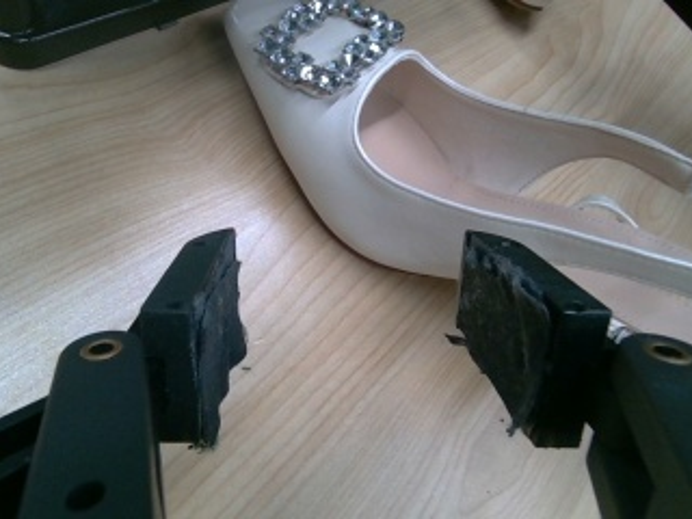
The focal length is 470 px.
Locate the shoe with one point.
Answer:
(494, 204)

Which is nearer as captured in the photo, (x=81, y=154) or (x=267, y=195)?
(x=81, y=154)

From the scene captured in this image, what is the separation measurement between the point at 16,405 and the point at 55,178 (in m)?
0.07

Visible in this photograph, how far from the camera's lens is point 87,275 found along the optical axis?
14.5cm

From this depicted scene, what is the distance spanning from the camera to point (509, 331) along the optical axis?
89mm

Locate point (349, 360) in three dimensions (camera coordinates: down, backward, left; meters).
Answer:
(0.037, -0.175, -0.001)

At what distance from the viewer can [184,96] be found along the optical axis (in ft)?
0.62

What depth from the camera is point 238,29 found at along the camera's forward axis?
180 mm

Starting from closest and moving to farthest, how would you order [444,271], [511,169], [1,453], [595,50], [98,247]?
[1,453]
[98,247]
[444,271]
[511,169]
[595,50]

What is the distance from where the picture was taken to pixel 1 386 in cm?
12.4

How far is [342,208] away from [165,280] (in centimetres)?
10.4

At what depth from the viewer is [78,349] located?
6.7 centimetres

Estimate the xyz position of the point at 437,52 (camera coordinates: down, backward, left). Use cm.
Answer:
(-11.9, -27.5, -5.2)

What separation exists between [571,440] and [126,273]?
0.13 metres

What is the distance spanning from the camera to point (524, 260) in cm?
9.2

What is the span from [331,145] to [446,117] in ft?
0.21

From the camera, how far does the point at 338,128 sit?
0.17m

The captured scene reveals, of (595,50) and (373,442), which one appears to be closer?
(373,442)
